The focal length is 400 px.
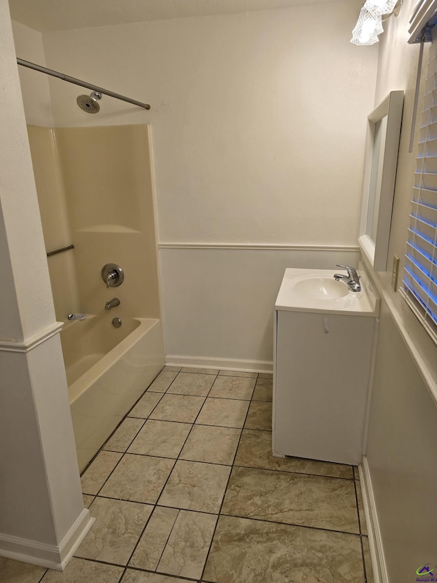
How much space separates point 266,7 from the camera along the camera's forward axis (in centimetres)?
230

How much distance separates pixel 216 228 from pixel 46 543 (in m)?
1.95

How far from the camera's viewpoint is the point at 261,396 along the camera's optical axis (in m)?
2.64

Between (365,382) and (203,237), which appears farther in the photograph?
(203,237)

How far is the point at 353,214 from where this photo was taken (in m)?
2.52

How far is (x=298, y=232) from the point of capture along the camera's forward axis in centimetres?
263

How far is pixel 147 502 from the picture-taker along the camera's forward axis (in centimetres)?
182

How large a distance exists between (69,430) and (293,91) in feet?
7.17

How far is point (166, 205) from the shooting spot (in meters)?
2.78

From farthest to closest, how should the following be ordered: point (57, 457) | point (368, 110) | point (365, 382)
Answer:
point (368, 110) > point (365, 382) > point (57, 457)

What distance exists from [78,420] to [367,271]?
166 centimetres

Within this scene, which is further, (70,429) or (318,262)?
(318,262)

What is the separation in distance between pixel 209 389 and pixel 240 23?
229cm

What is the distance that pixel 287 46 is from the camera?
7.70 feet

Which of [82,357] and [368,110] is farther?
[82,357]

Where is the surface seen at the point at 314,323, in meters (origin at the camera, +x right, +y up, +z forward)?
(0.45, -0.15, 1.86)

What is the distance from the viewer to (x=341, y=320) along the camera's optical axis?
6.03ft

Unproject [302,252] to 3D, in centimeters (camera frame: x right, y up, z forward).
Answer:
(55, 26, 267)

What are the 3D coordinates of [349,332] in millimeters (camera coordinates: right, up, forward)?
(600, -189, 1846)

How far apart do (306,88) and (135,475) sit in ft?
7.68

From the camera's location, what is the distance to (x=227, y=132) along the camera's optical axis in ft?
8.38

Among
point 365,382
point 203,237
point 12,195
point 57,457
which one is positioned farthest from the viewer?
point 203,237

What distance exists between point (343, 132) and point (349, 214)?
0.49 meters
